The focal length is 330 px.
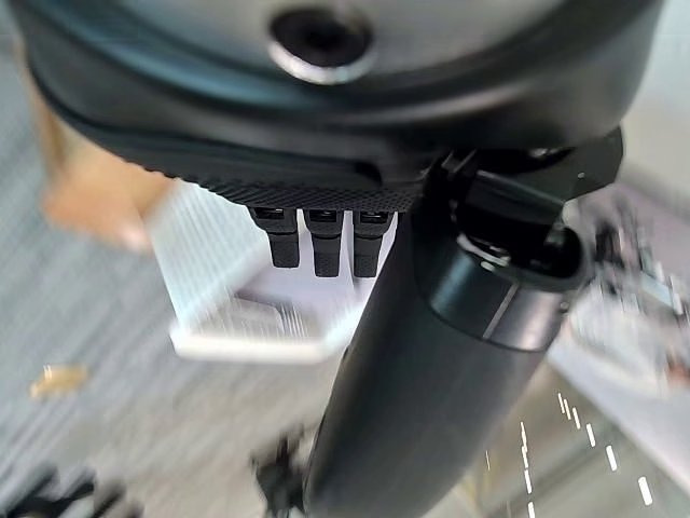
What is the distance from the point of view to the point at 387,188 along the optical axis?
73 mm

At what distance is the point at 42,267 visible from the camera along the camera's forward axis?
2.312ft

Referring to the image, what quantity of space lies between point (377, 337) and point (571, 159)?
57 millimetres

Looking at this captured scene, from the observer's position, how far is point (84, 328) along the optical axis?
88.5 cm

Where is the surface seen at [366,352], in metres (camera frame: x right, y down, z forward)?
(0.001, 0.022, 0.089)

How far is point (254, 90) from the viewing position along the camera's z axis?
0.05 metres

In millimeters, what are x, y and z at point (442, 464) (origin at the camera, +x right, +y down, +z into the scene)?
(24, 57, 96)

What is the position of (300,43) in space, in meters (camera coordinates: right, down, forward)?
(-0.008, -0.031, 0.044)

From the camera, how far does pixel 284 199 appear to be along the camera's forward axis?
81mm

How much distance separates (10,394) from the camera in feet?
2.88

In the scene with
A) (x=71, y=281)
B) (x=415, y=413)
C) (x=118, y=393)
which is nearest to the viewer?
(x=415, y=413)

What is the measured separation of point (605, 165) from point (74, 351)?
4.043 feet

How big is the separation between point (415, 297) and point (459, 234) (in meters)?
0.02

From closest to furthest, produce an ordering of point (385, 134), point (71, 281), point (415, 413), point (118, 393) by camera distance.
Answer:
point (385, 134) < point (415, 413) < point (71, 281) < point (118, 393)

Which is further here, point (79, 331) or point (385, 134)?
point (79, 331)

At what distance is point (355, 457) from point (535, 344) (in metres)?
0.07

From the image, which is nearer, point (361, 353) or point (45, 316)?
point (361, 353)

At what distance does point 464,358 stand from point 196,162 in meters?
0.07

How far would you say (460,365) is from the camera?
0.248 ft

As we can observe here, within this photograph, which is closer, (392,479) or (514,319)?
(514,319)

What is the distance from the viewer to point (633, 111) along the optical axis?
9.16 inches

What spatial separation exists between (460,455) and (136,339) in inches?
47.57

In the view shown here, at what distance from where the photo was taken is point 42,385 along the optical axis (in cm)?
93.4
